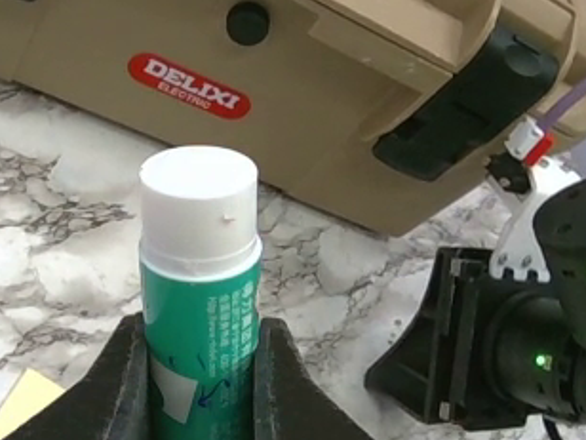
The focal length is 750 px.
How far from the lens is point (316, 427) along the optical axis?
3.54 inches

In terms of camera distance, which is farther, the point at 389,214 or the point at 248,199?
the point at 389,214

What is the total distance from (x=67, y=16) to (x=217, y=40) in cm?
8.3

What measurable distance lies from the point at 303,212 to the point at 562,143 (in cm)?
18.7

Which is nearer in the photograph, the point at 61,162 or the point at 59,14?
the point at 59,14

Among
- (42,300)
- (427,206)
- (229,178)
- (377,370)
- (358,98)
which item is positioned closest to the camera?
(229,178)

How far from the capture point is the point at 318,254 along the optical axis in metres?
0.54

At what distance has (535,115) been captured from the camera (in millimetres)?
426

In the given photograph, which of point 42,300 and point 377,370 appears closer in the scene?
point 42,300

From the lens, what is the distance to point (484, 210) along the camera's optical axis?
0.69 m

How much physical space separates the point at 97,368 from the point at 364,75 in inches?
13.42

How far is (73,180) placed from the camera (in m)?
0.45

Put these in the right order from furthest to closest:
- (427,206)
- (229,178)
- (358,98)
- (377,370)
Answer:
(427,206) → (377,370) → (358,98) → (229,178)

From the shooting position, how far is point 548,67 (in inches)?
15.96

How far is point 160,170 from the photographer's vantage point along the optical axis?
0.352ft

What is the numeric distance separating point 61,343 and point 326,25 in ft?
0.70

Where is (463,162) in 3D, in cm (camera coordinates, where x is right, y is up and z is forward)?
(10.6, 3.6, 47.7)

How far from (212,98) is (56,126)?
0.10 m

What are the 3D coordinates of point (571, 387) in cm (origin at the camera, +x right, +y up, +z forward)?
(13.3, -8.1, 36.4)

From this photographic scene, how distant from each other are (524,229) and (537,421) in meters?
0.23

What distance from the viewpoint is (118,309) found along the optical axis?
1.377ft

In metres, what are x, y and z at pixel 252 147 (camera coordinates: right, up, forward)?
(-0.027, 0.047, 0.492)

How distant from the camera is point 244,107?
46.0cm
